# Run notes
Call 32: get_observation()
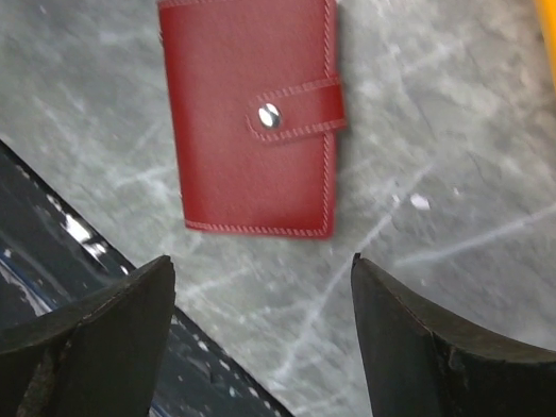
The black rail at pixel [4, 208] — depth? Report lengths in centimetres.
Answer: about 25.8 centimeters
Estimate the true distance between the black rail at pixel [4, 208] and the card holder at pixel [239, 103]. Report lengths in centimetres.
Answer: about 17.9 centimeters
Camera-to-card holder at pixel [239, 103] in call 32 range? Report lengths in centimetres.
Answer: about 17.9 centimeters
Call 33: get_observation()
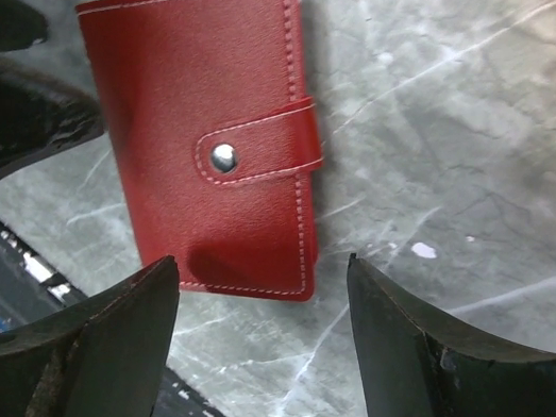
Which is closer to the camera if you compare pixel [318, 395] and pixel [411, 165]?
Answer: pixel [411, 165]
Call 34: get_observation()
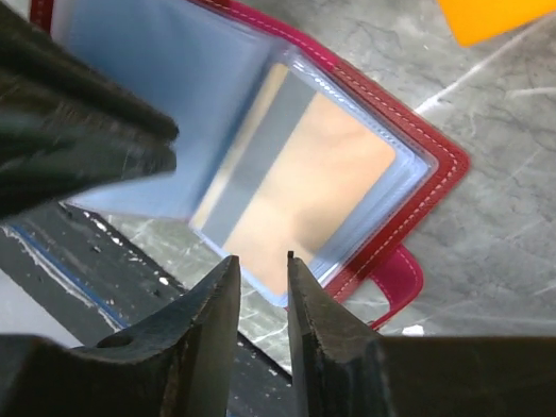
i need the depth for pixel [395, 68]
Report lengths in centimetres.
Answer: about 14.1 centimeters
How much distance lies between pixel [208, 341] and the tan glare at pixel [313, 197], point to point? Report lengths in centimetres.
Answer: about 8.1 centimeters
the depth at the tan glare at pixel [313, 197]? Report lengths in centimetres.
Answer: about 16.1 centimeters
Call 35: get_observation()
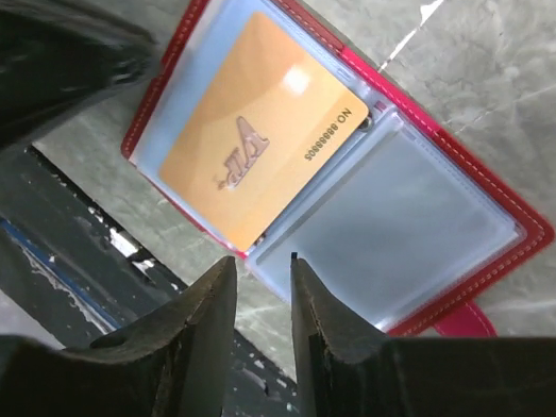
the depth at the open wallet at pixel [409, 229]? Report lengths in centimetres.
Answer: about 16.7 centimeters
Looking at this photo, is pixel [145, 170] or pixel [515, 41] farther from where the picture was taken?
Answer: pixel [145, 170]
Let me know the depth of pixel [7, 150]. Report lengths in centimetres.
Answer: about 13.0 centimeters
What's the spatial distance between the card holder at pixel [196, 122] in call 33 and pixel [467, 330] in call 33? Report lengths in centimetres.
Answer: about 9.9 centimeters
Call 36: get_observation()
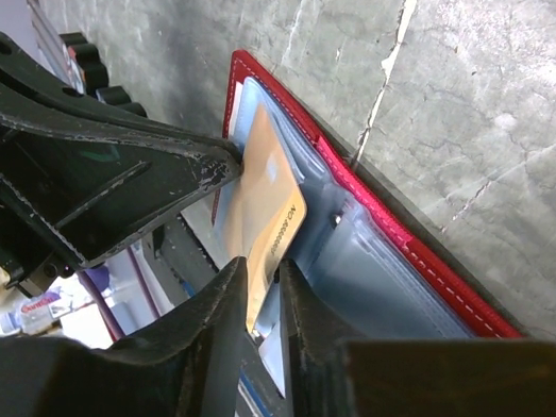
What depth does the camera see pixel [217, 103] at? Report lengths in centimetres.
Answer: about 19.5 centimeters
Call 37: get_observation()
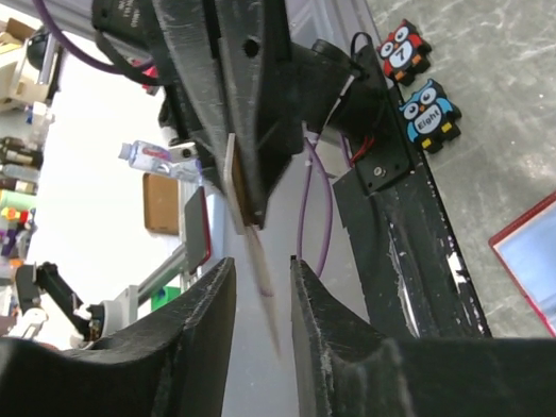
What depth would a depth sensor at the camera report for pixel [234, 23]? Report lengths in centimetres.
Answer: about 18.7 centimeters
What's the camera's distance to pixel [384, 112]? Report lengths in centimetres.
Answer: about 49.1 centimeters
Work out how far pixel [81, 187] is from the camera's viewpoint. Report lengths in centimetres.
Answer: about 237.5 centimeters
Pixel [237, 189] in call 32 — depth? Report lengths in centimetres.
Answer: about 18.9 centimeters
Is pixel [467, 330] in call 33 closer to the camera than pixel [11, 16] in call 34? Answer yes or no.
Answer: yes
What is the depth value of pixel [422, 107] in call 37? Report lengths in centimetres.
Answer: about 44.1 centimeters
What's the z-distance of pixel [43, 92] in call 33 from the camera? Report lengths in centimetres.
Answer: about 11.5 centimeters
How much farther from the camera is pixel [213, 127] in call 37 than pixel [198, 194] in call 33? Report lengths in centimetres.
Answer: 3.3 centimeters
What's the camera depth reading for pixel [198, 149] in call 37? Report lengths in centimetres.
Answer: about 22.5 centimeters
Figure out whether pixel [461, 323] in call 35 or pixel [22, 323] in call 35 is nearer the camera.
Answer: pixel [461, 323] in call 35
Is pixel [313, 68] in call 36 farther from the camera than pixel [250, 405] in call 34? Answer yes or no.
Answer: no
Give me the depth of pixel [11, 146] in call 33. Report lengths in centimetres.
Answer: about 11.7 centimeters
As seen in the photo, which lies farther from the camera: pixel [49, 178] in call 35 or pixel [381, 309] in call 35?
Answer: pixel [49, 178] in call 35
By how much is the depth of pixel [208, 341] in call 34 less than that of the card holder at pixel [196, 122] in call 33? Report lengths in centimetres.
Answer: 4.2 centimeters
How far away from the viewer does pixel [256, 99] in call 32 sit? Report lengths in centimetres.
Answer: about 17.6 centimeters
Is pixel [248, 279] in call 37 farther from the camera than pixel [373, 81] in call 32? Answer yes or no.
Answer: yes
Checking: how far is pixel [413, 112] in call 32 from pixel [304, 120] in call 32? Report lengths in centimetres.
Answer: about 4.7 centimeters
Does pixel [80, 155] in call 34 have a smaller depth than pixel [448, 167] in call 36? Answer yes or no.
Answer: no
